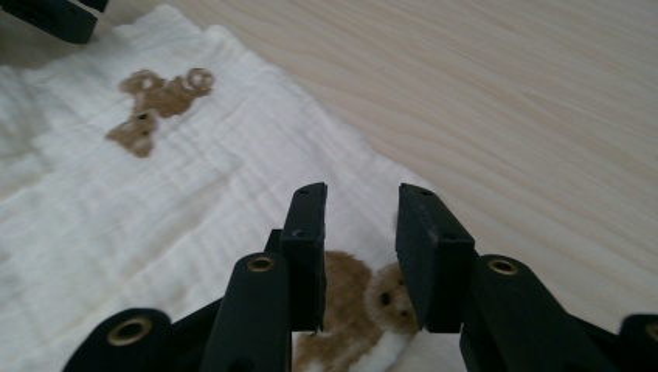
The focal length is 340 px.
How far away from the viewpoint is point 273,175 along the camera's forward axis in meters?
0.179

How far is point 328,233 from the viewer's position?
160 mm

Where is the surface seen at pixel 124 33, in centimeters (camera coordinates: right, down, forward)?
(-15.5, -11.7, 25.5)

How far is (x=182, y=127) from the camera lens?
0.200 meters

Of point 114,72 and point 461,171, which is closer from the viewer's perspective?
point 461,171

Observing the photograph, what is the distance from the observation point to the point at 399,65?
0.222 meters

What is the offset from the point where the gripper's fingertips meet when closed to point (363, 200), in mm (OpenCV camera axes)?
(9, 1, 56)

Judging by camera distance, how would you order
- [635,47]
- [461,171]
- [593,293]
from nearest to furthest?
[593,293], [461,171], [635,47]

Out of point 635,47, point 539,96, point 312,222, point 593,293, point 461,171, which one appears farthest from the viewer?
point 635,47

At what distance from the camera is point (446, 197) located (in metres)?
0.167

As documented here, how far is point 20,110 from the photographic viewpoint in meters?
0.214

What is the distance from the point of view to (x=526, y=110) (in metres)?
0.196

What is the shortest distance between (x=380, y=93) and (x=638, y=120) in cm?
14.5

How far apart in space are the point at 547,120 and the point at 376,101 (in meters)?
0.098

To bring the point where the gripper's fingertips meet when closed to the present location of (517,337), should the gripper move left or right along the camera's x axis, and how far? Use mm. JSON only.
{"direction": "right", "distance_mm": 20}

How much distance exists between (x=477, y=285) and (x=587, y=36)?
0.253 metres

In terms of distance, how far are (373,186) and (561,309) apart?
0.119m

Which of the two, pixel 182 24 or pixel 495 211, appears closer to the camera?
pixel 495 211

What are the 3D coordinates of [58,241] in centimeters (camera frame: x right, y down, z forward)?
(-13.1, 2.7, 16.2)

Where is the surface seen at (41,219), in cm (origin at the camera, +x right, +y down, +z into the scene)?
(-14.6, 1.7, 16.9)

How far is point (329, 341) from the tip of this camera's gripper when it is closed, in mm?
59

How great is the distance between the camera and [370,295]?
0.142 metres

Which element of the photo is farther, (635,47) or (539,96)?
(635,47)

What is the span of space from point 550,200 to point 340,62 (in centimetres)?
14.9

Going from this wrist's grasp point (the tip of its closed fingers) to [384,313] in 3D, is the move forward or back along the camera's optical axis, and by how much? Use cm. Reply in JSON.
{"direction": "forward", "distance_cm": 2.6}

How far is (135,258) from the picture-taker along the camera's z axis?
15.7 cm

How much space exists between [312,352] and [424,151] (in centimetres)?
11.5
